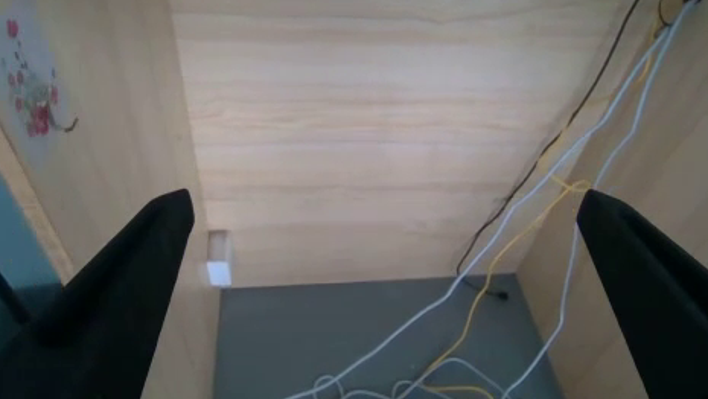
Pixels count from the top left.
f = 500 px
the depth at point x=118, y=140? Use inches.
18.3 in
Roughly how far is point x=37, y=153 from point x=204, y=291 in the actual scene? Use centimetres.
67.6 cm
